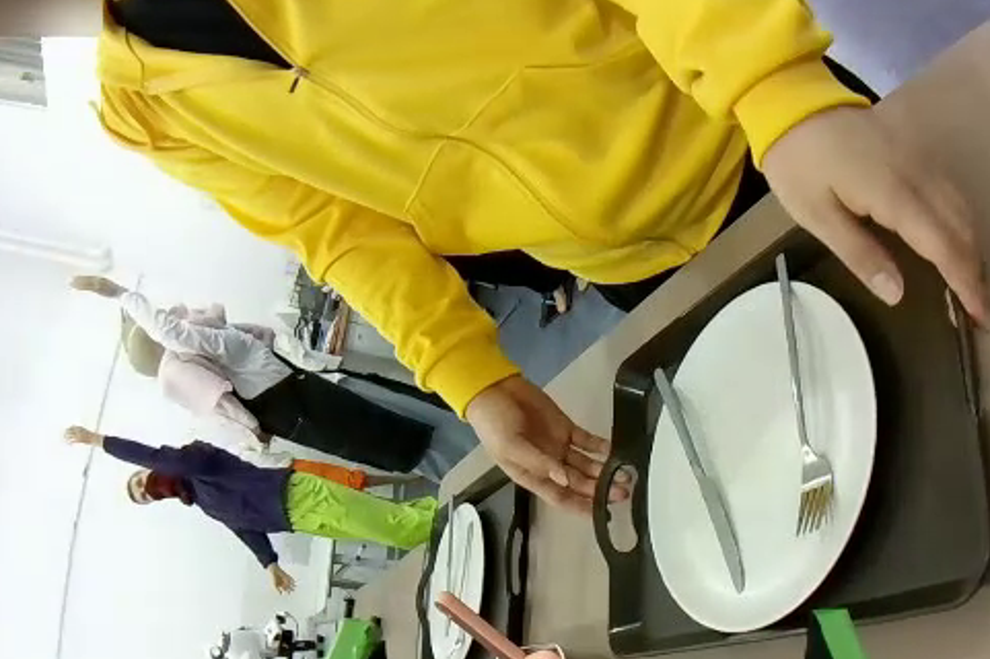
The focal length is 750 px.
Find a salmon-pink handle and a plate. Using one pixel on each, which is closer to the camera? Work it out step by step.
Salmon-pink handle: at (449, 602), depth: about 71.7 cm
Plate: at (733, 379), depth: about 60.4 cm
Depths: 60.4 < 71.7
Answer: plate
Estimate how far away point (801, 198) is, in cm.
39.8
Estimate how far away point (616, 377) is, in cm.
72.3
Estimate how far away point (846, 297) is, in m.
0.498
